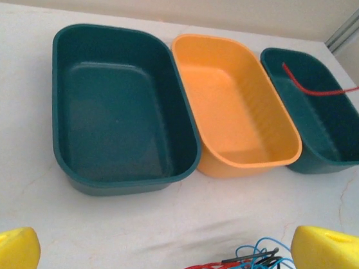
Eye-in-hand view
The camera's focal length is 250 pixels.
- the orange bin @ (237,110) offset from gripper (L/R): Right 131 mm
